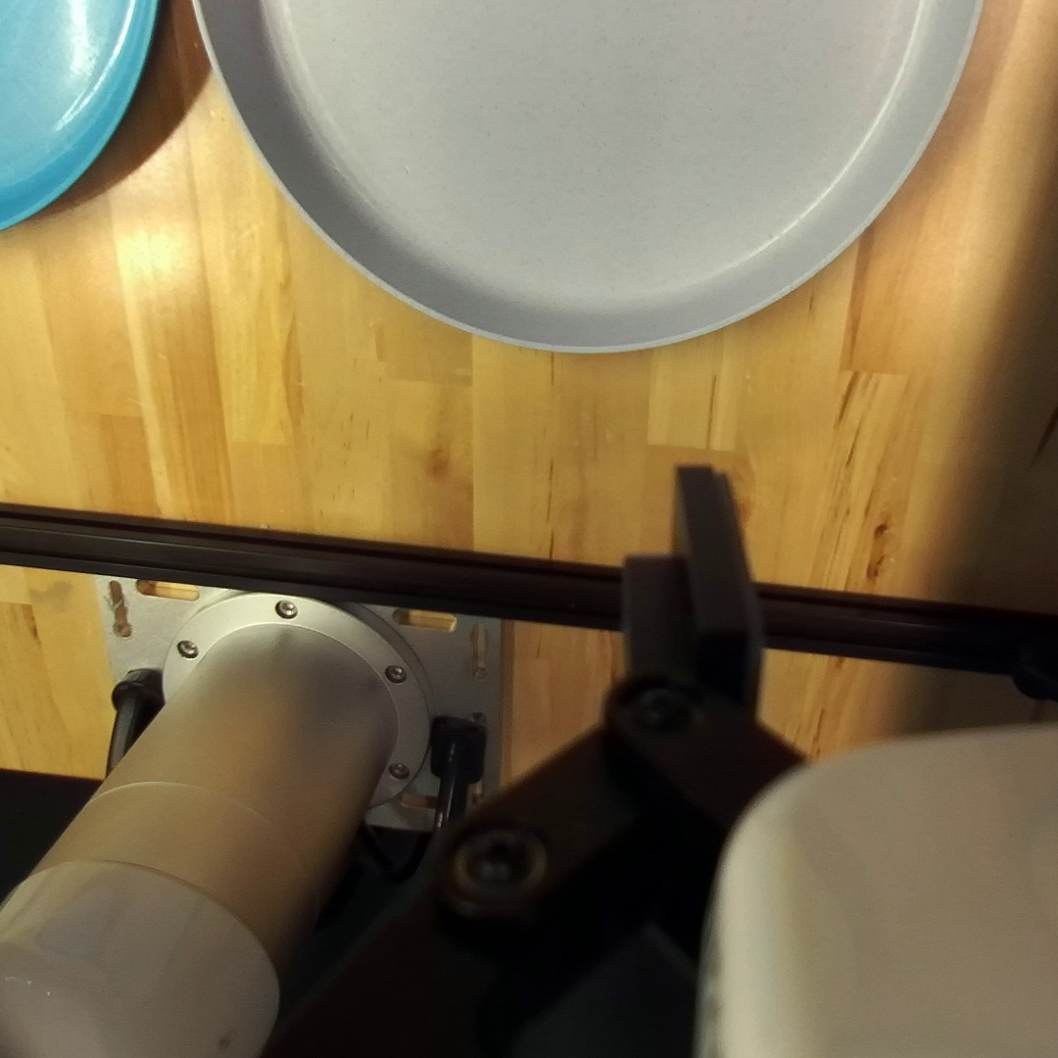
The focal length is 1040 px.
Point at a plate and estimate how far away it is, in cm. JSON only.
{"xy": [590, 167], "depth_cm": 36.6}
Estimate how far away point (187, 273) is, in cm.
40.6
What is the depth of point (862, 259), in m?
0.374
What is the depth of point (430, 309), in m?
0.375
